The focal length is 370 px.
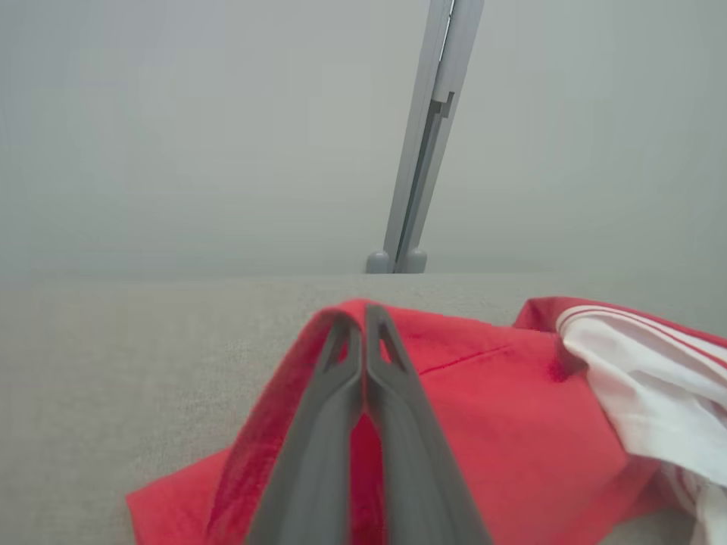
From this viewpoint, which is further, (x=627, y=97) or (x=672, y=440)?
(x=627, y=97)

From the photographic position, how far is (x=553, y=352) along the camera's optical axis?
20.4 cm

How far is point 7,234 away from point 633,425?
2.261 feet

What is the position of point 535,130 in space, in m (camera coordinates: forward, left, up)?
(0.590, -0.271, 0.224)

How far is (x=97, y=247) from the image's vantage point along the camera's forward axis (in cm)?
52.3

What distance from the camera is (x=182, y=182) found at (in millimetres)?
506

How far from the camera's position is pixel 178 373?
0.21 metres

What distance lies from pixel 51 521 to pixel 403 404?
161 mm

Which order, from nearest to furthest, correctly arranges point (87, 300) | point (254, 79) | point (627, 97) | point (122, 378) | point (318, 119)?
point (122, 378), point (87, 300), point (254, 79), point (318, 119), point (627, 97)

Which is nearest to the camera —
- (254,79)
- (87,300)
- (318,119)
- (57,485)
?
(57,485)

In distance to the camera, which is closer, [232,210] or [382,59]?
[382,59]

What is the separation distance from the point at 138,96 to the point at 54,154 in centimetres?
12.8

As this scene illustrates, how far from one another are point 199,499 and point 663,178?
2.921 feet

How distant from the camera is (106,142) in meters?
0.46

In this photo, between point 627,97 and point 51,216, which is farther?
point 627,97

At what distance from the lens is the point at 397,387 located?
0.07 meters

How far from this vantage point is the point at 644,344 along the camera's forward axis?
18.8cm

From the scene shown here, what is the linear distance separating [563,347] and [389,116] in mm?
422

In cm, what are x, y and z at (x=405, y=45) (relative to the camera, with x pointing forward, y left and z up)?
(48.5, -5.4, 29.1)

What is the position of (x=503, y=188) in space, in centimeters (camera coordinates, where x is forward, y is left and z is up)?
(63.6, -23.7, 14.1)

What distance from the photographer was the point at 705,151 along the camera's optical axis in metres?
0.68

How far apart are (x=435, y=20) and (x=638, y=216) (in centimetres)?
56.8

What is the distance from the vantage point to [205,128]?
47.8 centimetres
